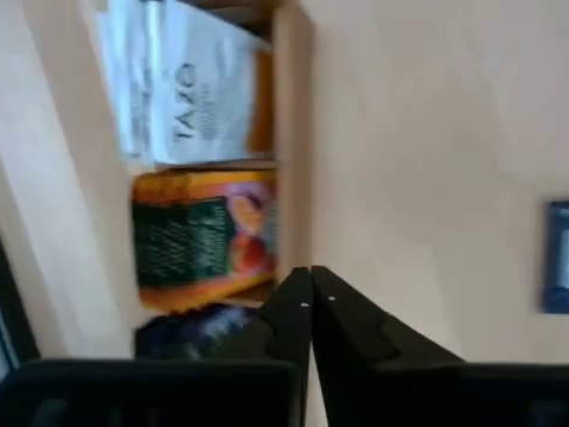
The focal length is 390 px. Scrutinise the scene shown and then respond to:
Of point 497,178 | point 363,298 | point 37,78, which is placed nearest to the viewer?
point 363,298

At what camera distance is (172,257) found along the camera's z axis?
18.4 centimetres

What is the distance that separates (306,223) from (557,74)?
15.0 centimetres

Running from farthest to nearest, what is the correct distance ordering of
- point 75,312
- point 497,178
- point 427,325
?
point 75,312
point 427,325
point 497,178

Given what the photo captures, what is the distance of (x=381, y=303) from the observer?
239 mm

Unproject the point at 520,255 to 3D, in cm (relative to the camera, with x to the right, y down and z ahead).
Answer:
(13.1, 2.3, 21.4)

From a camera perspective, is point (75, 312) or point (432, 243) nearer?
point (432, 243)

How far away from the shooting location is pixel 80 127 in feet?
0.907

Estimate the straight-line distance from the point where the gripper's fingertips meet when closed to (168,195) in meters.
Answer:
0.097

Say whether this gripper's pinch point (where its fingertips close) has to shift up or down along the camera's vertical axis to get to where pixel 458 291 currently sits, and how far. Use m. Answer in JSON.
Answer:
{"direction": "down", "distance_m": 0.025}

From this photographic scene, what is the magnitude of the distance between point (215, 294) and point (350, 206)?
0.315 ft

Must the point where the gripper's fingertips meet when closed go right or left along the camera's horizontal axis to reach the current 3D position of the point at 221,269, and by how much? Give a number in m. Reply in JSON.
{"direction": "left", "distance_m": 0.040}

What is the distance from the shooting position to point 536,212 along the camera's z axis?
0.209 m

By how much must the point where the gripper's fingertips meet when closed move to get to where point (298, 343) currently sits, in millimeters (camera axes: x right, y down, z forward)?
(-5, 1, -47)

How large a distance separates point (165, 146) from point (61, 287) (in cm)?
20.5

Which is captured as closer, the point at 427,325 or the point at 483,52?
the point at 483,52

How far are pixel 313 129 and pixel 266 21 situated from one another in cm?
6.6

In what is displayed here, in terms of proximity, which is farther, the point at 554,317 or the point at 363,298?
the point at 554,317

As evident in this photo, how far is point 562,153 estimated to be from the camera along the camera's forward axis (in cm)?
20.1

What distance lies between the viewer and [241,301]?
210 mm

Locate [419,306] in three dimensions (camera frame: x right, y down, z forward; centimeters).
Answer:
(8.1, 5.6, 23.4)

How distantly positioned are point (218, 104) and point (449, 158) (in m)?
0.129

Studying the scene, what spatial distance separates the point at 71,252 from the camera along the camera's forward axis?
0.297 meters

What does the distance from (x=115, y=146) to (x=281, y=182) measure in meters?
0.146

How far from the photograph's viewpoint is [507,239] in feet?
0.704

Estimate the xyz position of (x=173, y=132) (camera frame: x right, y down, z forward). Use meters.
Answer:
(-0.050, -0.037, 0.173)

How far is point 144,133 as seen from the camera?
0.562 feet
